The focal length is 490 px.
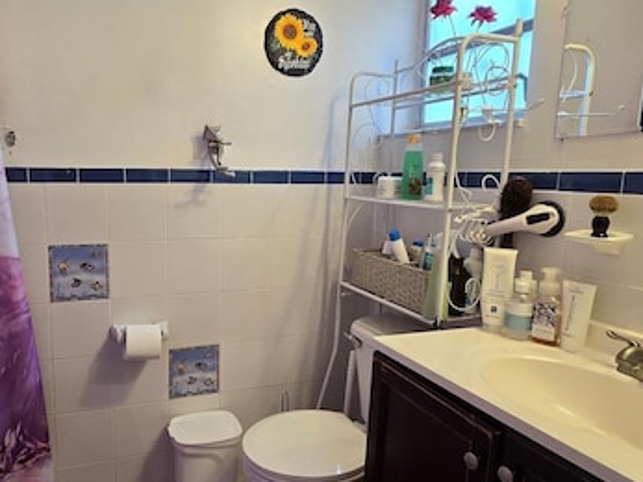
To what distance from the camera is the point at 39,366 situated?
150cm

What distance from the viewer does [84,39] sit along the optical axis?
1.46 m

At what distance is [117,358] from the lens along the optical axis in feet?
5.44

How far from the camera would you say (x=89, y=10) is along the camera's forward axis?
57.4 inches

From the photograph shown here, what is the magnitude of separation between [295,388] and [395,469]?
2.65 ft

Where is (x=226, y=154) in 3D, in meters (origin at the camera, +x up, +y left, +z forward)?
(0.31, 0.35, 1.74)

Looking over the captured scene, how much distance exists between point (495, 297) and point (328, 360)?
2.81 ft

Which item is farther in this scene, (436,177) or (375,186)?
(375,186)

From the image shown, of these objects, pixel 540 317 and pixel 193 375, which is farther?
pixel 193 375

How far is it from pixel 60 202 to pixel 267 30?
946mm

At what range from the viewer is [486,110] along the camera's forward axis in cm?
154

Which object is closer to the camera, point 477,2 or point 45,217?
point 45,217

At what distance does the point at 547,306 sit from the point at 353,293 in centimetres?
85

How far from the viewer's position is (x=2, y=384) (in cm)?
135

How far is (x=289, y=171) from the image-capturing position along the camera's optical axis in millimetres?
1864

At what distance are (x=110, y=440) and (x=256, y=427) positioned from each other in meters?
0.56

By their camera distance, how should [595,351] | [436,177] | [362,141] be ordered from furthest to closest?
[362,141]
[436,177]
[595,351]

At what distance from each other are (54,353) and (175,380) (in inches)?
17.6

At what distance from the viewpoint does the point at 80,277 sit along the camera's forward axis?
61.3 inches

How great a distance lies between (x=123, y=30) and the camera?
1.52 meters

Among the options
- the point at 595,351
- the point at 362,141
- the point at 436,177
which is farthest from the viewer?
the point at 362,141

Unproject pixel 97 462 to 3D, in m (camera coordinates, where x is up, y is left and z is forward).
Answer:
(-0.81, 0.82, 1.67)

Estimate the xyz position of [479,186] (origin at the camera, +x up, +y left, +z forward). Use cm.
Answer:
(17, -48, 168)
